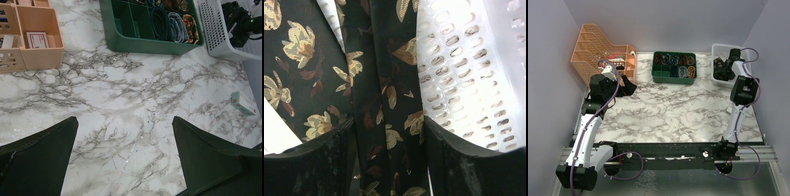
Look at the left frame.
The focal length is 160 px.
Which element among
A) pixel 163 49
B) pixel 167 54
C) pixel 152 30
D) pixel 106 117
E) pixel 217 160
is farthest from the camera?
pixel 167 54

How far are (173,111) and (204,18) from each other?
0.43m

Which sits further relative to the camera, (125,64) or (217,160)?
(125,64)

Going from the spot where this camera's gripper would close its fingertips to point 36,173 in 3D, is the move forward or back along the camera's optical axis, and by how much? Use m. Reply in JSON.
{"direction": "back", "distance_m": 0.063}

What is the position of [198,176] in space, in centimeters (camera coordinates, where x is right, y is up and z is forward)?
(3.9, -4.6, 9.5)

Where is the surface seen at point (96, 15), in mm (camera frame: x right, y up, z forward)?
(-101, 236, 445)

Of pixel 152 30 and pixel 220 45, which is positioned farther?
pixel 220 45

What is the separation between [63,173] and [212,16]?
0.70 meters

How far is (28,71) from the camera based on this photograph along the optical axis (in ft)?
1.11

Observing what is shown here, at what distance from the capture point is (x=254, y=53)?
0.70 metres

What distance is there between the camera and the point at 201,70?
0.60 metres

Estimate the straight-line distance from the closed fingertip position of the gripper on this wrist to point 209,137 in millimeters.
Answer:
76

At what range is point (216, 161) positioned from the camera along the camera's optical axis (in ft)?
0.24

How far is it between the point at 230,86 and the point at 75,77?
2.009ft

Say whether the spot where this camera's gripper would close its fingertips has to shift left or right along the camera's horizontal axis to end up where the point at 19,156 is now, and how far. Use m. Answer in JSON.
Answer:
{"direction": "left", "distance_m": 0.045}

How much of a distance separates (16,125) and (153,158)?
32.3 centimetres

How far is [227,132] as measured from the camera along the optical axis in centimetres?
58.7

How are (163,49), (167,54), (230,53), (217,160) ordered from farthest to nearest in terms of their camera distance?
(230,53), (167,54), (163,49), (217,160)

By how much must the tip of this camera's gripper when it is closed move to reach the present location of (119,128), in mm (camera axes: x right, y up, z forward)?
(-26, -53, 252)

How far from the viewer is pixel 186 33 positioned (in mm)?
479

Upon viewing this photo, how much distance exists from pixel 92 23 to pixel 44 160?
42.2cm

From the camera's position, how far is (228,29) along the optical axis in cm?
58.2

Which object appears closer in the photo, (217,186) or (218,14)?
(217,186)

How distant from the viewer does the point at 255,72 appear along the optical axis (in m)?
0.72

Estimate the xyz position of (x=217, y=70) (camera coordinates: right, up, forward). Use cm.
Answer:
(34.2, 11.9, 64.3)

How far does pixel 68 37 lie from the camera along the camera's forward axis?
1.297ft

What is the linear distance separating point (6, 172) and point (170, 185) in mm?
447
